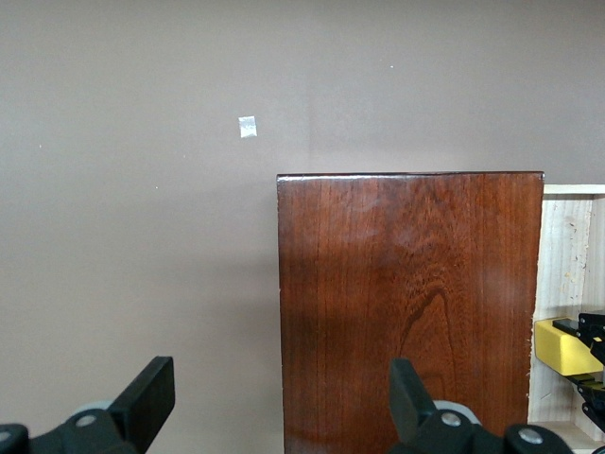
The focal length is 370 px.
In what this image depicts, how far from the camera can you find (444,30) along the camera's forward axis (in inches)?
20.92

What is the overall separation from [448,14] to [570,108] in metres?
0.231

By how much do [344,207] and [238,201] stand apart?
0.254 metres

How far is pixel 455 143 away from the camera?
1.807 ft

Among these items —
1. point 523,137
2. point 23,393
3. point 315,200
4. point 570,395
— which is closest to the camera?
point 315,200

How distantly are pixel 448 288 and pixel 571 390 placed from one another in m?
0.285

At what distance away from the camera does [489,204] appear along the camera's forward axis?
1.155ft

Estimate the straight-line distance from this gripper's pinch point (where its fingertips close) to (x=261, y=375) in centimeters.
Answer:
47.3

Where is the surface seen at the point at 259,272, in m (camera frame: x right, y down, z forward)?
(-0.072, 0.066, 0.577)

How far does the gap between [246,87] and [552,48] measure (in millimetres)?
455

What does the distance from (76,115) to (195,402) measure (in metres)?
0.489

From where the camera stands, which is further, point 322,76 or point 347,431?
point 322,76

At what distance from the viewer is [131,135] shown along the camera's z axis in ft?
1.803

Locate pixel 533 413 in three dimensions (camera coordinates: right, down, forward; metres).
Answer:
(0.303, 0.243, 0.483)

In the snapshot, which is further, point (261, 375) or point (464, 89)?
point (261, 375)

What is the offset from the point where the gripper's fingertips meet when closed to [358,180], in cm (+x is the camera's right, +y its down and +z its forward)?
(6.1, -11.1, 18.6)

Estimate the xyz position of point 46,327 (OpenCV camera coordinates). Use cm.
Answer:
(-41.9, 15.7, 58.8)

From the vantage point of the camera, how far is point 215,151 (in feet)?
1.815

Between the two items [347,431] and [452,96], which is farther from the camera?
[452,96]

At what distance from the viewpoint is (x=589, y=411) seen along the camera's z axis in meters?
0.425

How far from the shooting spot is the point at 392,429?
1.256ft

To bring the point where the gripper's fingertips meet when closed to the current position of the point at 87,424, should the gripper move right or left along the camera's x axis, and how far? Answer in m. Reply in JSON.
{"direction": "left", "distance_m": 0.052}

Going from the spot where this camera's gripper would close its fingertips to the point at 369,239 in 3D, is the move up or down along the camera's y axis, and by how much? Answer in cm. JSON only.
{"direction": "up", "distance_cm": 5.4}

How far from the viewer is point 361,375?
1.229 ft

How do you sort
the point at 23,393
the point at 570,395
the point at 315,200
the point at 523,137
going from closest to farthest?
the point at 315,200, the point at 570,395, the point at 523,137, the point at 23,393

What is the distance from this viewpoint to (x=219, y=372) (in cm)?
59.8

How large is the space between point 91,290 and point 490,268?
572 millimetres
